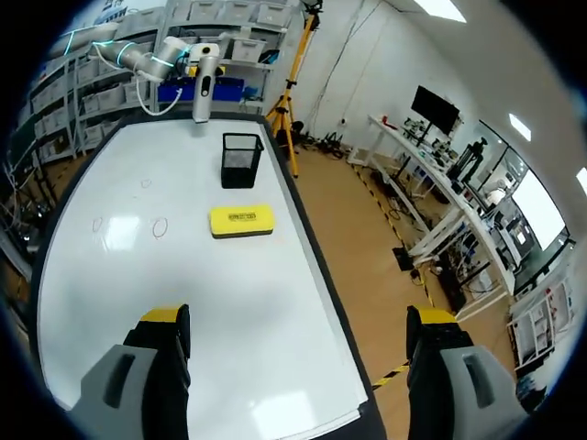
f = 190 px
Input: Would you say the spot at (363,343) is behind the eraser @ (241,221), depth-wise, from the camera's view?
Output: yep
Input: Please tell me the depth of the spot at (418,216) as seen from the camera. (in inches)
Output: Somewhere near 74.2 in.
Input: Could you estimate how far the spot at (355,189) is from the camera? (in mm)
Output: Looks like 2107 mm.
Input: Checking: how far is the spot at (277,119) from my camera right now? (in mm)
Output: About 1740 mm from the camera.
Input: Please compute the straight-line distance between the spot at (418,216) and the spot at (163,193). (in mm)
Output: I'd say 2261 mm.
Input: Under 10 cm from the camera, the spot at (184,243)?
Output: nope
